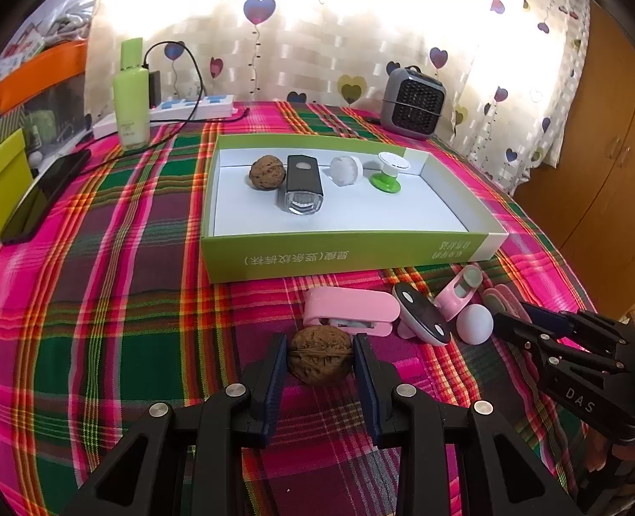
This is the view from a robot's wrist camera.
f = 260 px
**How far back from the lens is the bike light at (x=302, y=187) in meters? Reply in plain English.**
It's roughly 0.185 meters from the lens.

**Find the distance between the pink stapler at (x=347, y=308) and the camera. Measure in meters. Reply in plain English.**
I'd say 0.123 meters.

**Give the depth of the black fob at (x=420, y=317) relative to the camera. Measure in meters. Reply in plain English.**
Its depth is about 0.125 meters.

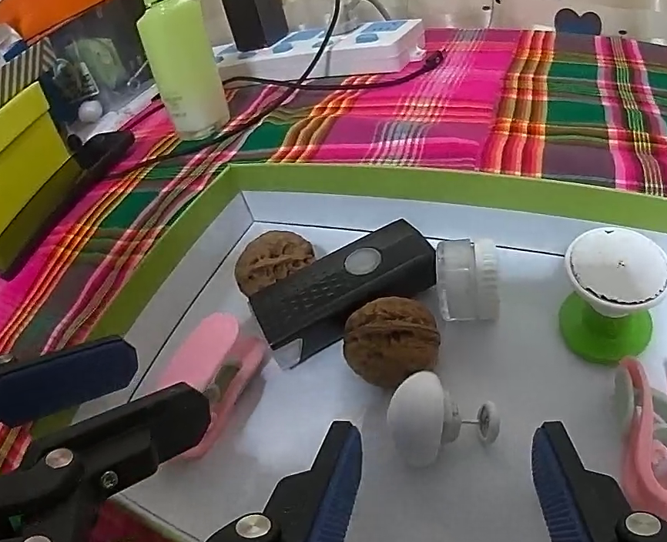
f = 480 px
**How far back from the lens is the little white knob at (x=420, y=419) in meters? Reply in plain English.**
It's roughly 0.117 meters from the lens.

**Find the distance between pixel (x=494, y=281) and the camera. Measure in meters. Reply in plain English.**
I'd say 0.141 meters.

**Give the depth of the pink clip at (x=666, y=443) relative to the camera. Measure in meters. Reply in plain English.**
Its depth is about 0.095 meters.

